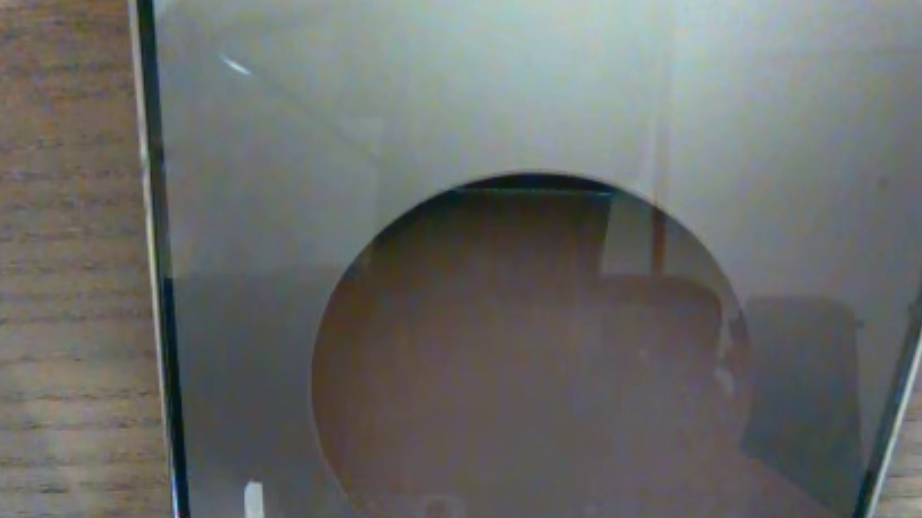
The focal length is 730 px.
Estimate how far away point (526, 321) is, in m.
0.077
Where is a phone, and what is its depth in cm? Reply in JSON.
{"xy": [557, 187], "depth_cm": 7.2}
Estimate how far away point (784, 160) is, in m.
0.072
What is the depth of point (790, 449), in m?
0.082
